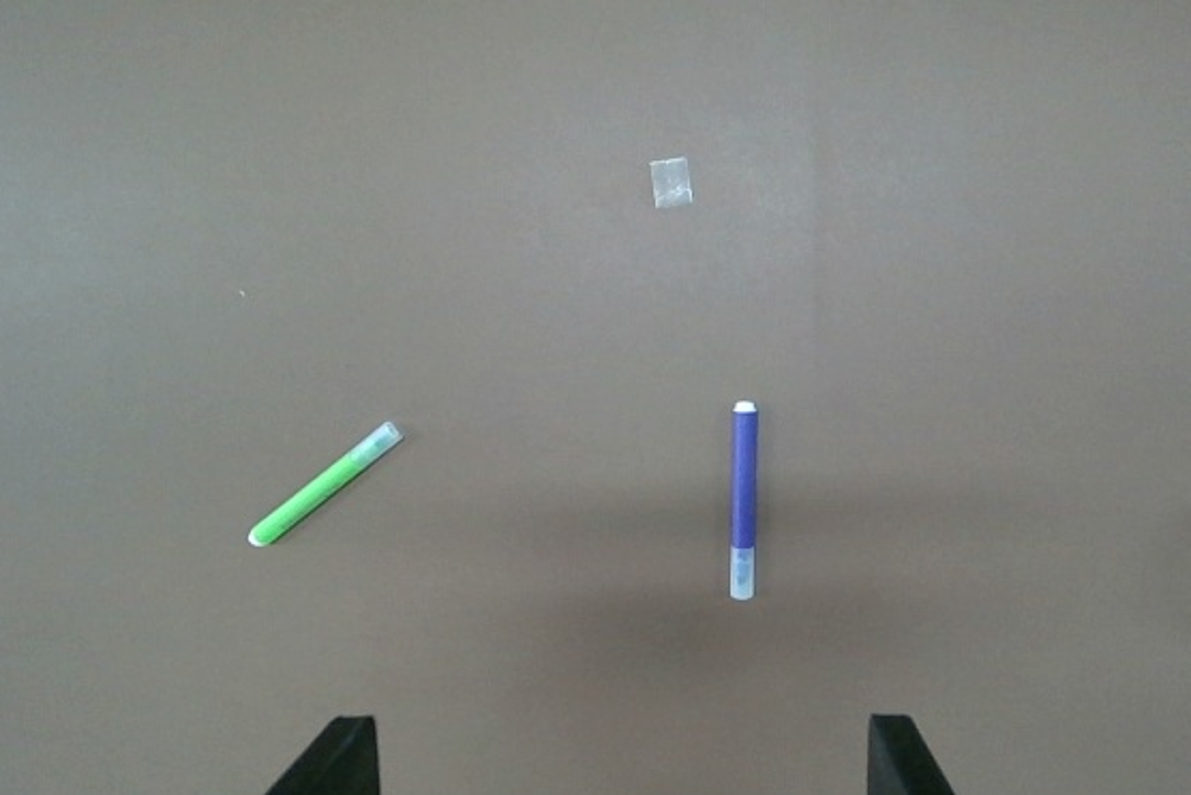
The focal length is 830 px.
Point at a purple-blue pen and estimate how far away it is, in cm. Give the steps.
Location: (744, 412)
Edges: (741, 599), (745, 402)
Span in the image = sqrt((745 - 741)^2 + (599 - 402)^2) = 197 px
Physical span: about 13.5 cm
Distance from the camera = focal length * physical span / span in the image = 830 * 13.5 / 197 = 56.9 cm
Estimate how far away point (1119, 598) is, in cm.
54.9
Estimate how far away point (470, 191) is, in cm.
54.3
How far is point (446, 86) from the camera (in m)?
0.535
